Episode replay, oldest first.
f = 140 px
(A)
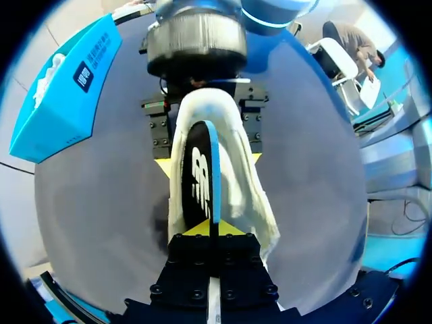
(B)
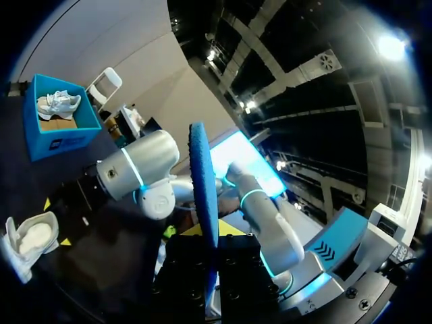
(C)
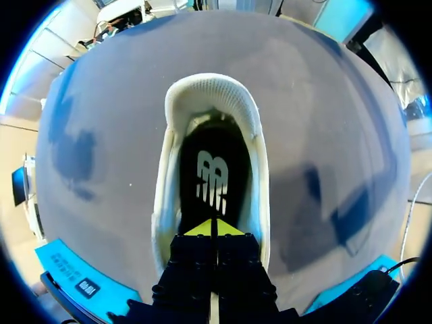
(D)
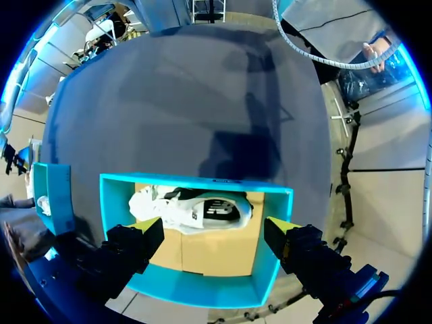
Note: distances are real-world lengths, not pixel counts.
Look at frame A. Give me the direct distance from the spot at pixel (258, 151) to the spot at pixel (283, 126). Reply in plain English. 11.9 centimetres
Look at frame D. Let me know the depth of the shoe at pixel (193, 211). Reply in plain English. Close to 25.1 centimetres.
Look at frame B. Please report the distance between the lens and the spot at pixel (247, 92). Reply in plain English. 537.6 centimetres from the camera.
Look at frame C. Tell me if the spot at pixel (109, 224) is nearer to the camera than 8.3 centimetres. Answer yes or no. no
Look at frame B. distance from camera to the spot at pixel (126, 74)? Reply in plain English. 161.3 centimetres from the camera.
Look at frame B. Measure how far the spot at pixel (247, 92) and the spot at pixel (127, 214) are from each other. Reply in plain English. It comes to 611.9 centimetres.
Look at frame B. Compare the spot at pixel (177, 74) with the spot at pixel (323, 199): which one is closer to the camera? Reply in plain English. The nearer one is the spot at pixel (177, 74).
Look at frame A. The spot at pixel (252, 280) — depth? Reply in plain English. 5.1 centimetres, roughly.
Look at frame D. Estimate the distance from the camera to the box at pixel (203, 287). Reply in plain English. I'd say 27.9 centimetres.
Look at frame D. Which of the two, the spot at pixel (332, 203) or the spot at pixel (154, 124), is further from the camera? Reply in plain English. The more distant is the spot at pixel (332, 203).
